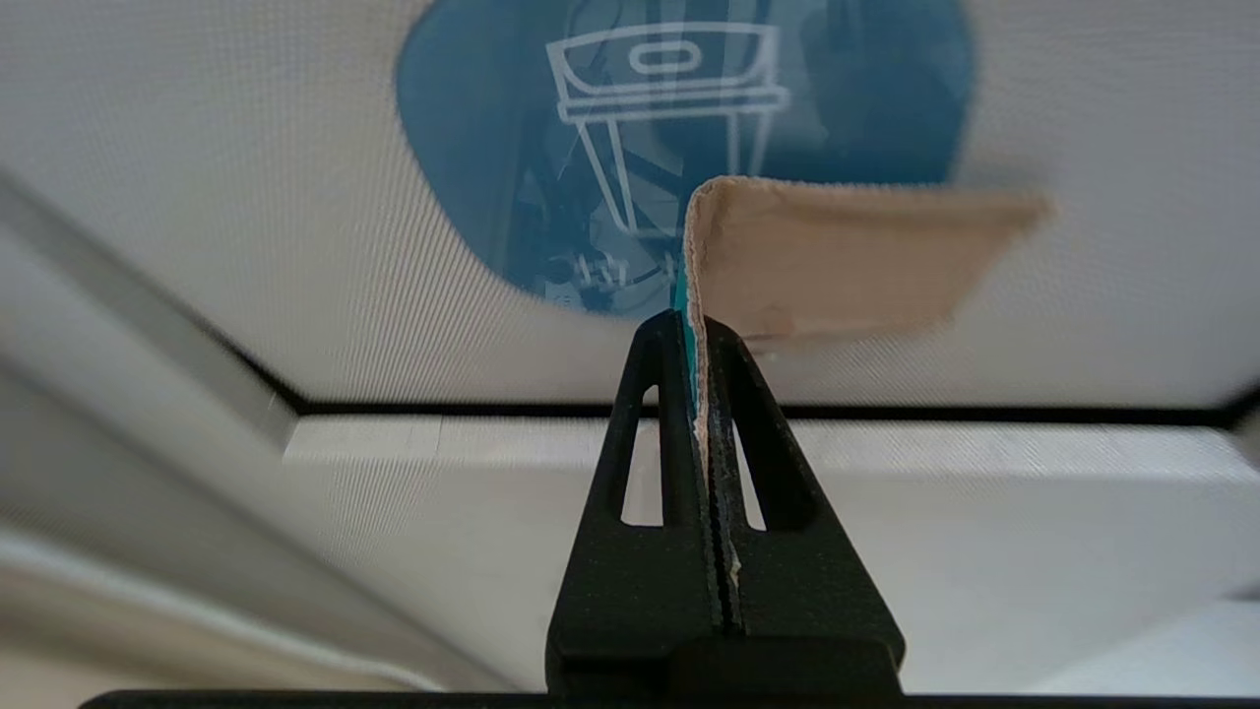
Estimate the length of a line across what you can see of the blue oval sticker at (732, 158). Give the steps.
True size ~ 9.5 cm
Endpoints: (417, 158), (954, 158)
Apparent size = 954 - 417 = 537 px
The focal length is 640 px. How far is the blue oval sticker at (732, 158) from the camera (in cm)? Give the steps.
Distance from the camera = focal length * true size / apparent size = 640 * 9.5 / 537 = 11.3 cm
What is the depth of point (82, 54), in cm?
9.9
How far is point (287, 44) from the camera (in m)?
0.096
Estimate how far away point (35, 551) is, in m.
0.189
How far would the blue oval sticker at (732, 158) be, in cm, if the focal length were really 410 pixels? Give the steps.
Distance from the camera = focal length * true size / apparent size = 410 * 9.5 / 537 = 7.3 cm
